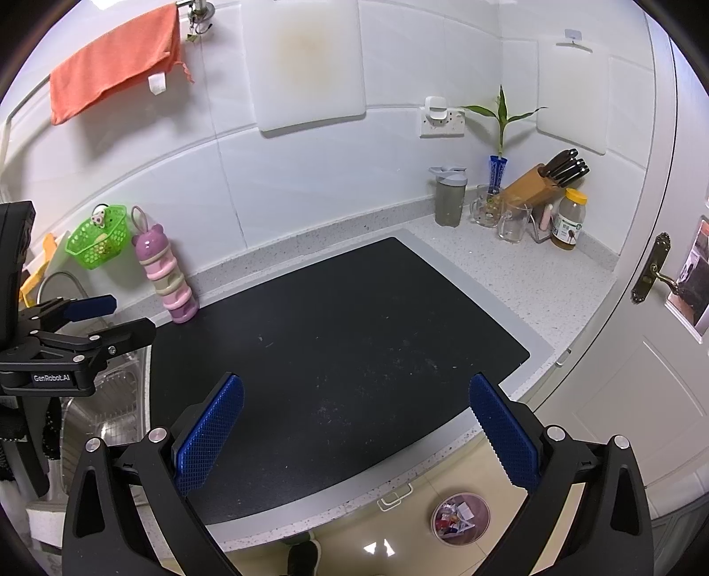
### How far away does the grey counter at (523, 266) sit from the point where this was shot?
approx. 571 mm

### Compute the depth of the small round bin at (461, 517) in camera coordinates.
approx. 731 mm

### Say whether the pink stacked container at (166, 275) sits closer to the lens than the knife block at (545, 180) does. Yes or no?
yes

### Is the spot at (413, 379) set back farther from the camera than the spot at (472, 267)? Yes or no?
no

### depth check: the spot at (341, 501) beyond the spot at (548, 223)? Yes or no?
no

### depth of the spot at (377, 217)
approx. 692 mm

### What's the z-distance of the spot at (529, 118) from the camera?
approx. 574 mm

